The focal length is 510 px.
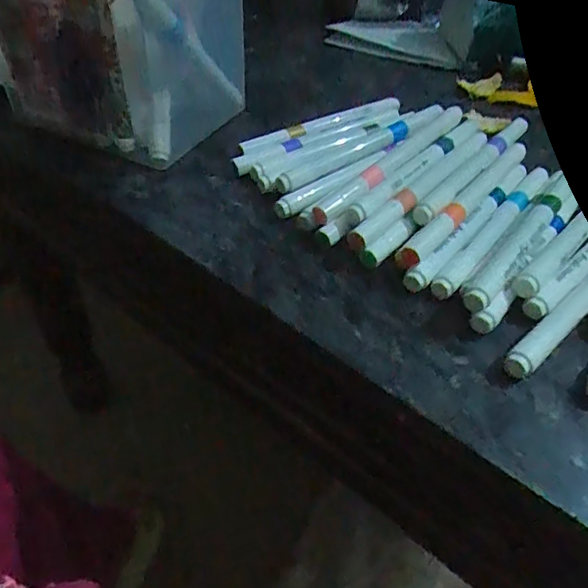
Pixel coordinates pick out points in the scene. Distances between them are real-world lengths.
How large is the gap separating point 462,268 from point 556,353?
6.0 cm

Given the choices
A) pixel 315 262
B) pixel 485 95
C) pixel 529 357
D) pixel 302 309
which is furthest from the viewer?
pixel 485 95

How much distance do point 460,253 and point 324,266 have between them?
0.070 metres

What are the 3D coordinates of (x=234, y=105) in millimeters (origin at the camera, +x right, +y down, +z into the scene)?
(-43, -135, 365)

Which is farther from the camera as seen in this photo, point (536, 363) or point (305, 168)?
point (305, 168)

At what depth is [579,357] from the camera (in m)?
0.228

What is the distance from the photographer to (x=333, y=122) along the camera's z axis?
0.350 m

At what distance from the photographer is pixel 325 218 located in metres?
0.272

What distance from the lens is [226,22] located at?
0.327 metres

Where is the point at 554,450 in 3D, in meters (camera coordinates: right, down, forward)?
(0.100, 0.061, 0.197)

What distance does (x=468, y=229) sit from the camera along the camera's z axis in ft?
0.893

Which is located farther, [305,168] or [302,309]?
[305,168]

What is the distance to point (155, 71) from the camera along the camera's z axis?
30.0cm

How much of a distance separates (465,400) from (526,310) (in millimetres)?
61

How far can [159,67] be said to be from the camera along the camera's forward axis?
300 mm

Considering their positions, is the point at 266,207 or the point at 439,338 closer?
the point at 439,338

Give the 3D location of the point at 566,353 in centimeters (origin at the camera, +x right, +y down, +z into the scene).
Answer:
(12.2, 2.6, 22.8)

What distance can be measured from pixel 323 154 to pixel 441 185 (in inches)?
2.98

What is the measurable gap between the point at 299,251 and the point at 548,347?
0.128 meters

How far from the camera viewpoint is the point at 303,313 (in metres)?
0.239

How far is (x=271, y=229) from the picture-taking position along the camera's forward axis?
28.2 centimetres

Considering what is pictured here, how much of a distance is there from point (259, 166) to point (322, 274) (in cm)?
9.2

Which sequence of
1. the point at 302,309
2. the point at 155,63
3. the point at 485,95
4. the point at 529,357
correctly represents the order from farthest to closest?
1. the point at 485,95
2. the point at 155,63
3. the point at 302,309
4. the point at 529,357
